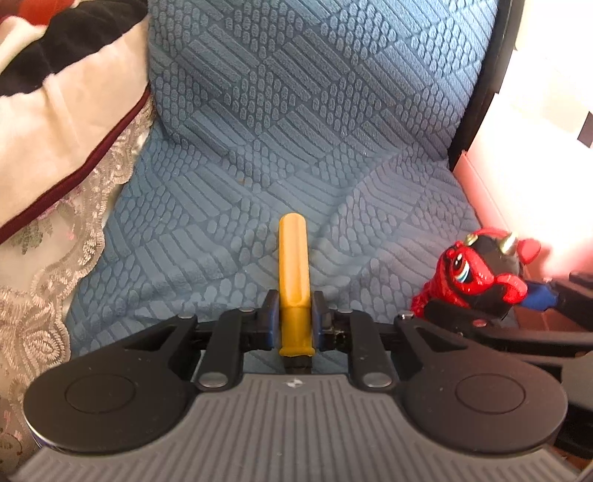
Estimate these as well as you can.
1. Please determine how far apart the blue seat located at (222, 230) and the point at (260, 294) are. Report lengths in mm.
62 millimetres.
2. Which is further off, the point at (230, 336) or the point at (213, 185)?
The point at (213, 185).
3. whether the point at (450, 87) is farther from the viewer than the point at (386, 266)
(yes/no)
Yes.
